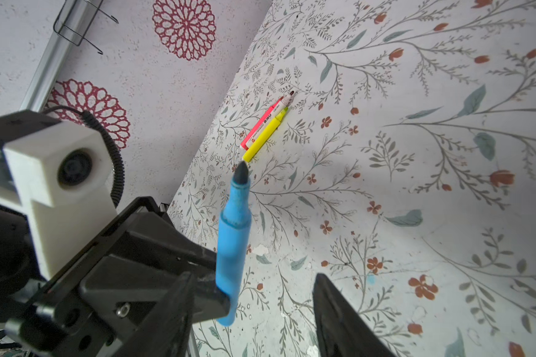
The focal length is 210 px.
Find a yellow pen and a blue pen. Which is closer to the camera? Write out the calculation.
Yellow pen: at (275, 122), depth ≈ 36.1 cm
Blue pen: at (234, 220), depth ≈ 8.6 cm
Compare the depths: 8.6 < 36.1
Closer: blue pen
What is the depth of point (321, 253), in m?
0.229
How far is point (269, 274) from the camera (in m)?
0.271
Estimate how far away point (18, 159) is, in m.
0.088
